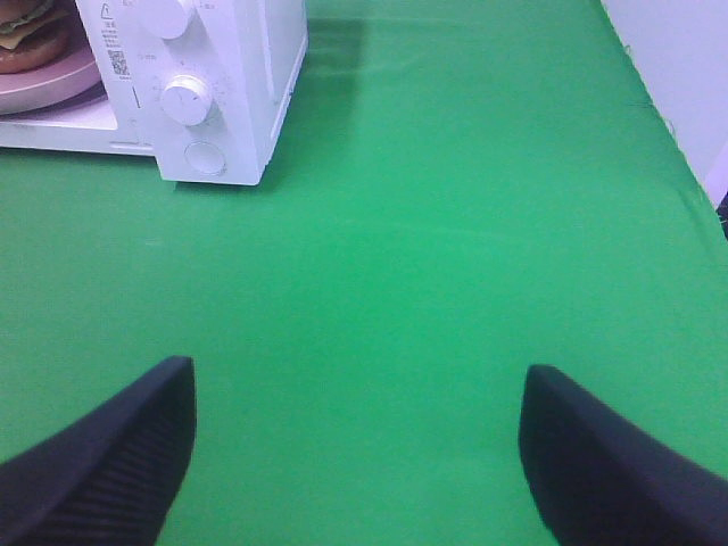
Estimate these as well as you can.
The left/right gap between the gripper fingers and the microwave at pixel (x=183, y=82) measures 13 centimeters to the left.
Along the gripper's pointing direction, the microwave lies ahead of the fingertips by 37 centimeters.
